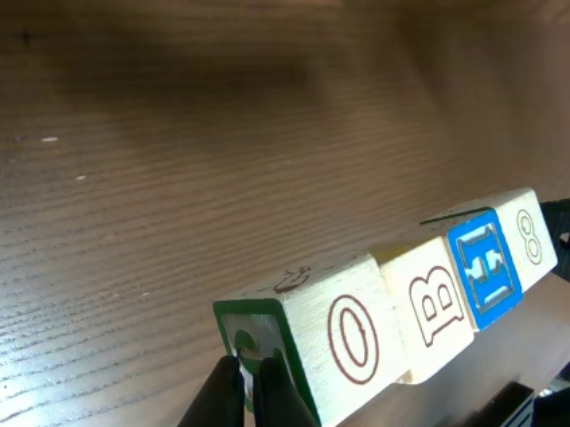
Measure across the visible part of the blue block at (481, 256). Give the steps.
Physical span: about 2.9 cm
Opposite edges: (470, 218), (500, 316)
Span in the image = sqrt((500 - 470)^2 + (316 - 218)^2) = 102 px
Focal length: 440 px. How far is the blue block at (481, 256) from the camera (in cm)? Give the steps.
Depth = focal length * physical span / span in the image = 440 * 2.9 / 102 = 12.5 cm
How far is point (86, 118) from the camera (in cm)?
16.8
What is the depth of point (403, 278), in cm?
10.7
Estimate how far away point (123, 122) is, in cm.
17.7
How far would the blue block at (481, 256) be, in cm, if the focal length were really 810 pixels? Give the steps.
Depth = focal length * physical span / span in the image = 810 * 2.9 / 102 = 23.0 cm
